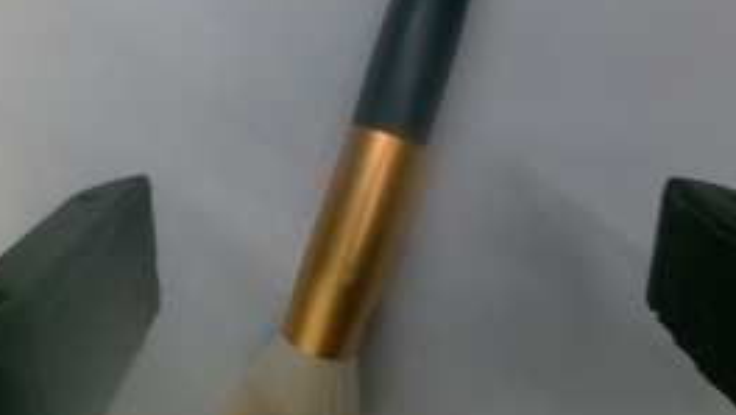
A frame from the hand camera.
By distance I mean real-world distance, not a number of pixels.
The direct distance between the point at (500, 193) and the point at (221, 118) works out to 6.6 centimeters.
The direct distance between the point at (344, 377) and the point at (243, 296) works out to 3.4 centimeters.
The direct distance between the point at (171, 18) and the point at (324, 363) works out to 8.5 centimeters.
